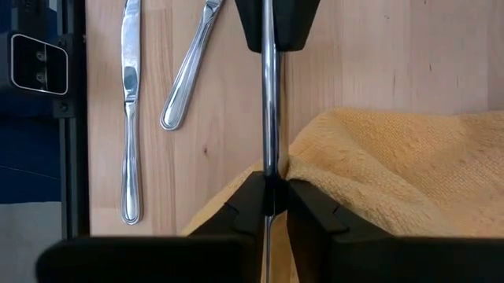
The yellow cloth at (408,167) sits 0.11 m from the gripper's fingertips.
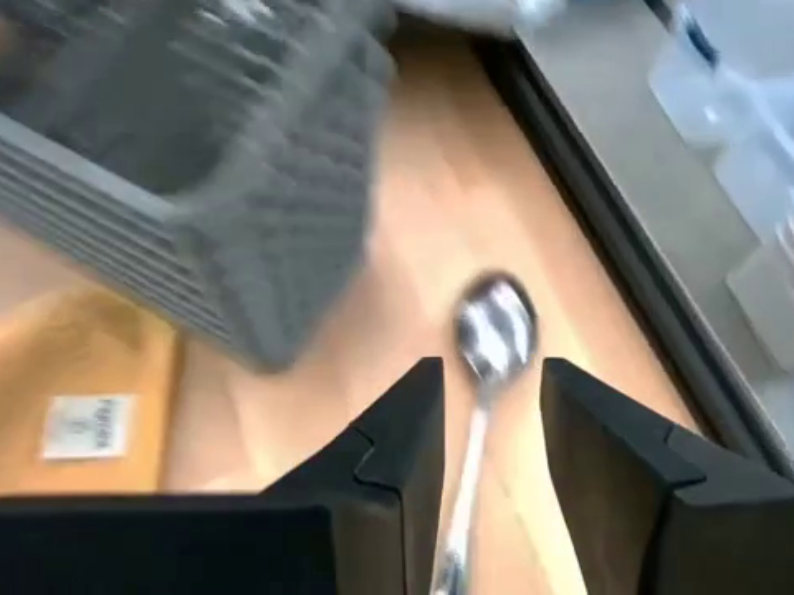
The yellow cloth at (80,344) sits 0.19 m from the gripper's fingertips.
